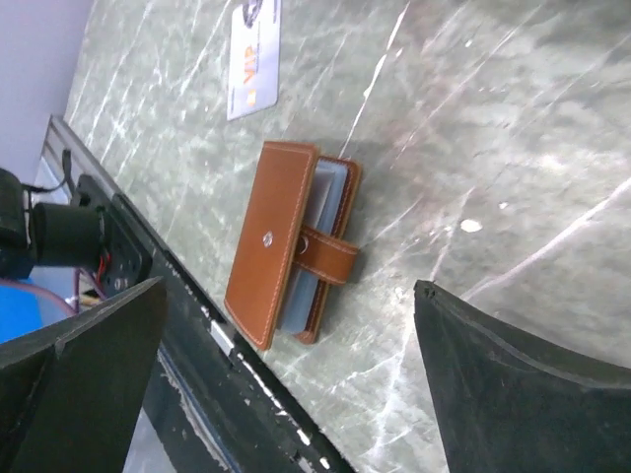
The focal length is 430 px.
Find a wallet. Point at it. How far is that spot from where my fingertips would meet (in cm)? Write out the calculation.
Where the fingertips would meet: at (286, 288), depth ≈ 14.9 cm
Wallet: at (294, 258), depth ≈ 21.7 cm
Ahead = object depth - fingertip depth = 21.7 - 14.9 = 6.8 cm
Right of the fingertips ≈ 0.1 cm
Down from the fingertips ≈ -0.6 cm
Straight-line distance = √(ahead² + right² + down²) = √(6.8² + 0.1² + (-0.6)²) = 6.8 cm
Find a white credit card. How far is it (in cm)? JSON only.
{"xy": [245, 59], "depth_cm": 30.7}
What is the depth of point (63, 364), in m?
0.086
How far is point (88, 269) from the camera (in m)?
0.428
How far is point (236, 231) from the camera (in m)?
0.298
